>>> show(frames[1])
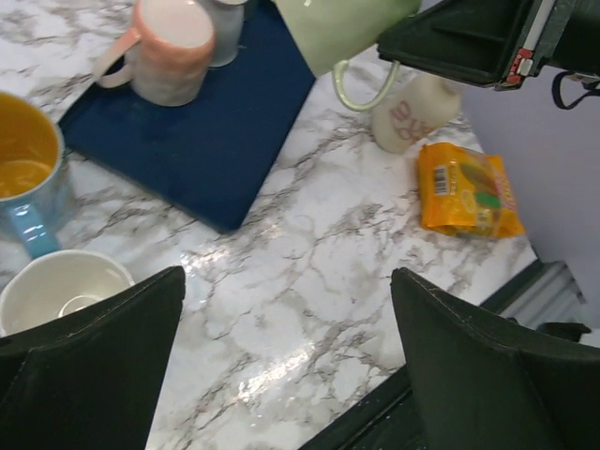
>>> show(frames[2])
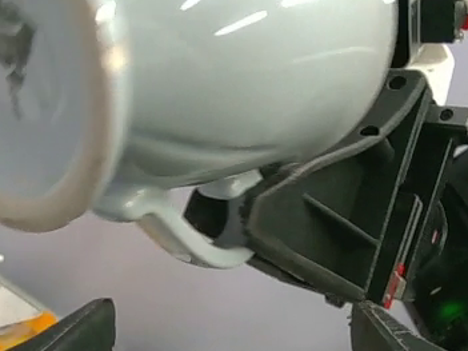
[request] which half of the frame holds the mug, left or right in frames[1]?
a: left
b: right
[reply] a: left
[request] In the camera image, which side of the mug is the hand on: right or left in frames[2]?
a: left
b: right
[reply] b: right
